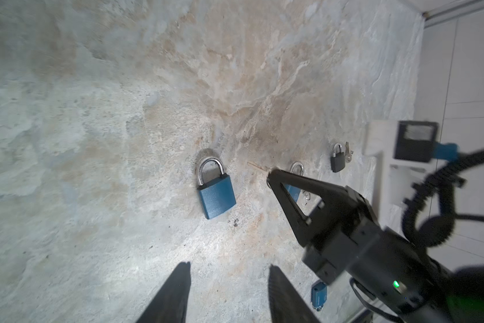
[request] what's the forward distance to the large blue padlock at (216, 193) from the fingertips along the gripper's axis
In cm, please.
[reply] about 13.6 cm
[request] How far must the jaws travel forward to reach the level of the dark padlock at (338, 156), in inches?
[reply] about 10.7 in
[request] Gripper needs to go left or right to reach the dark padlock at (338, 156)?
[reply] right
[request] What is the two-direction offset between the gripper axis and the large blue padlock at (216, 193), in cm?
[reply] 1.3 cm left, 5.4 cm down
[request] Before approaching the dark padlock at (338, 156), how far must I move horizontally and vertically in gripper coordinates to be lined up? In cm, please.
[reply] 21.4 cm right, 7.1 cm down
